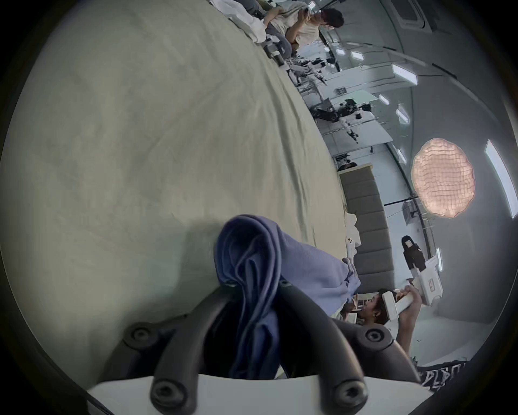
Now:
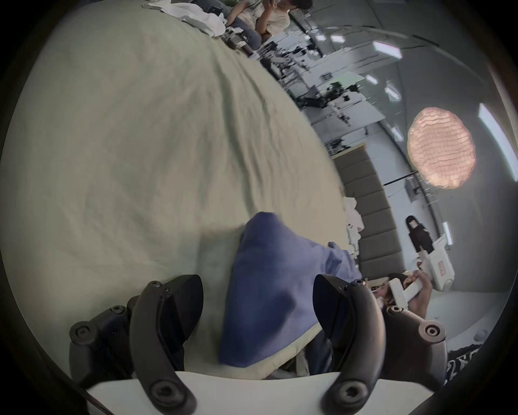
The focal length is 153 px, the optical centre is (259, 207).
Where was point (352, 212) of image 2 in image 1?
[352, 228]
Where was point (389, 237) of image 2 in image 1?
[384, 255]
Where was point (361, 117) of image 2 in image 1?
[369, 137]
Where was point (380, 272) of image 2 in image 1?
[372, 287]
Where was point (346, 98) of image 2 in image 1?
[358, 116]
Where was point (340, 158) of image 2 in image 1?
[346, 175]
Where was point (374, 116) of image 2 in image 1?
[382, 137]
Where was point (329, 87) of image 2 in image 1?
[343, 102]
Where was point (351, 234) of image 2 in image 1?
[349, 249]
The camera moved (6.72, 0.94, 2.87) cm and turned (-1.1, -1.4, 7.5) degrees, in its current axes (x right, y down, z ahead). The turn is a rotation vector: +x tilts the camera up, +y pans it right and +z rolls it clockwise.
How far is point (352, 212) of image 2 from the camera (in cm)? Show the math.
In image 1: (352, 228)
Lens distortion: too large to triangulate
Depth by eye ≈ 90.2 cm
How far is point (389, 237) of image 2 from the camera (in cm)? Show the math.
In image 1: (384, 255)
Lens distortion: too large to triangulate
Depth by eye ≈ 81.2 cm
